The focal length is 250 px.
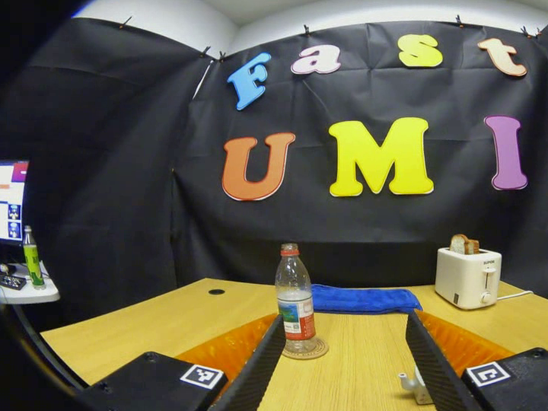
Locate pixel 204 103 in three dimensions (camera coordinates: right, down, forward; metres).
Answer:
(-0.370, -0.540, 1.054)

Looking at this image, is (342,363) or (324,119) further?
(324,119)

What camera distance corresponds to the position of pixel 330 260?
708 millimetres

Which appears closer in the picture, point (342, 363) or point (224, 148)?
point (342, 363)

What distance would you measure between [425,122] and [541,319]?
28.46 inches

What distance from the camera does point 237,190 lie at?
2.920ft

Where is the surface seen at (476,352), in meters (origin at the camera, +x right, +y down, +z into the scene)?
(0.082, 0.075, 0.059)

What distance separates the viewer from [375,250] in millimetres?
651

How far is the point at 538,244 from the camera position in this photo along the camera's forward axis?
40.9 centimetres

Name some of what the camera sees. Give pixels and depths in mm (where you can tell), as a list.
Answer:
- green bottle (32, 257)
- clear water bottle (295, 299)
- round coaster (309, 351): 338 mm
- blue cloth (362, 299): 536 mm
- white toaster (469, 276): 372 mm
- wooden table (351, 409)

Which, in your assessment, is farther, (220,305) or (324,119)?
(324,119)

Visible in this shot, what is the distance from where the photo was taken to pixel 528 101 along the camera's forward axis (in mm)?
430

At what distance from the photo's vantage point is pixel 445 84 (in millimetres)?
608

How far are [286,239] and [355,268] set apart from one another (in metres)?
0.241

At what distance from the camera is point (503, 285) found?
1.410 feet

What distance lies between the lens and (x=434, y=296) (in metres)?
0.503

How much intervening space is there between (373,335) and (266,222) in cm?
53.6

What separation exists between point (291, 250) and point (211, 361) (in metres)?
0.289
